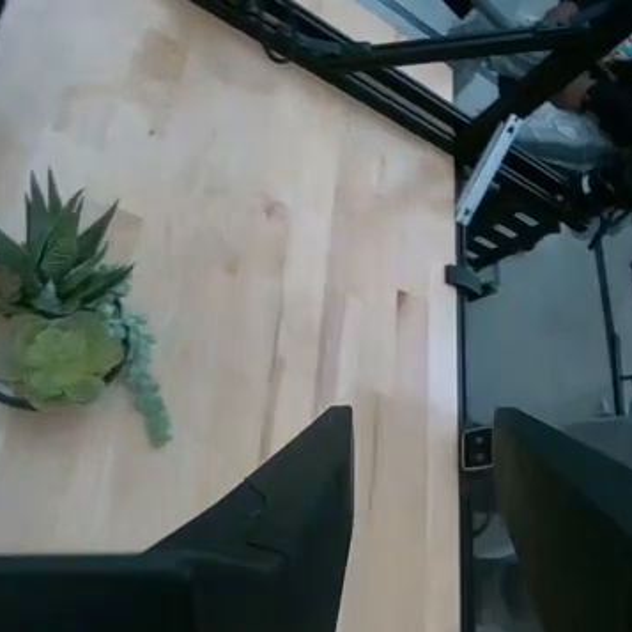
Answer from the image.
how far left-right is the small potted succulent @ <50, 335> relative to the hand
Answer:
The TCP must translate sideways to align with the small potted succulent @ <50, 335>, by 204 mm to the left.
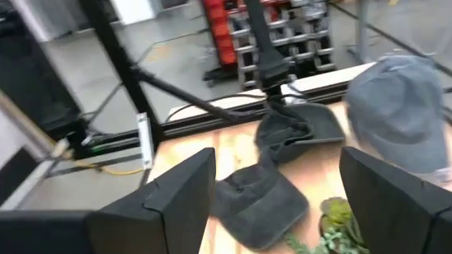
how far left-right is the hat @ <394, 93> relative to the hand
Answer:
The TCP must translate sideways to align with the hat @ <394, 93>, by 228 mm to the right.
